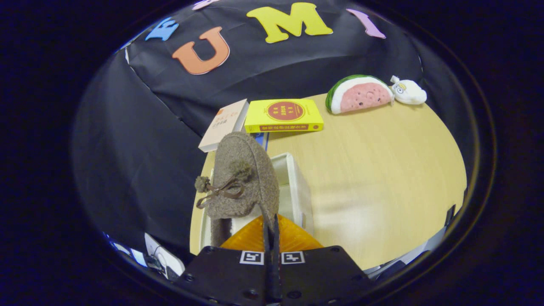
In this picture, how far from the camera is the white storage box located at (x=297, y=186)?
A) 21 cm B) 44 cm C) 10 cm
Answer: A)
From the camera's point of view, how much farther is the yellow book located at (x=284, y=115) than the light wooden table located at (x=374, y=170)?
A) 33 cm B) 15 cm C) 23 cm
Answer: B)
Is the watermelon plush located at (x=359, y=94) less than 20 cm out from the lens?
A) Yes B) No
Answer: B)
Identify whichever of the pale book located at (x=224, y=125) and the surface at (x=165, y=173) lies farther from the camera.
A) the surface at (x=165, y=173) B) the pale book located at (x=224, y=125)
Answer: A)
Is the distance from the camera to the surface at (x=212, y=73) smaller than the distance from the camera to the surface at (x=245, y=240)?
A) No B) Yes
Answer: A)
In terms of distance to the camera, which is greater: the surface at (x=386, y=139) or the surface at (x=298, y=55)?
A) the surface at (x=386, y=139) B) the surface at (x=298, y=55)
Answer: B)
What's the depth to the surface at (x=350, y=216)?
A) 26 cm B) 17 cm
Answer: A)
